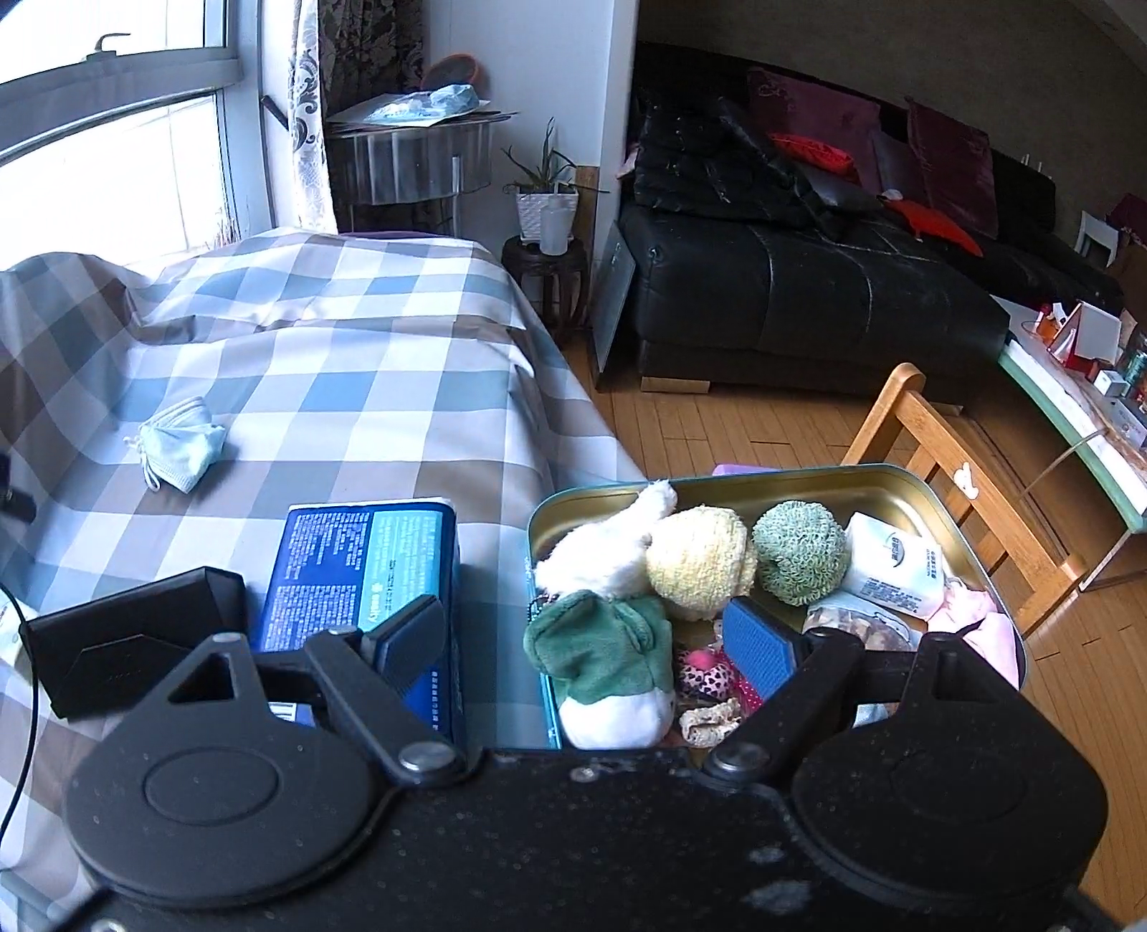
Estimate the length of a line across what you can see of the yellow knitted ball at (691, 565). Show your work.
True span ~ 5.3 cm
Opposite edges: (656, 592), (746, 526)
Span in pixels = sqrt((746 - 656)**2 + (592 - 526)**2) = 112 px
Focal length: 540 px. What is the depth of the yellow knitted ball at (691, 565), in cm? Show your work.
Depth = focal length * true span / span in pixels = 540 * 5.3 / 112 = 25.6 cm
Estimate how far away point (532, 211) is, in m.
1.039
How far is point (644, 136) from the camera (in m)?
1.017
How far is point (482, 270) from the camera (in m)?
0.658
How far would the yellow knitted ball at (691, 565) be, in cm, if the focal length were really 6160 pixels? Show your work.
Depth = focal length * true span / span in pixels = 6160 * 5.3 / 112 = 291.5 cm
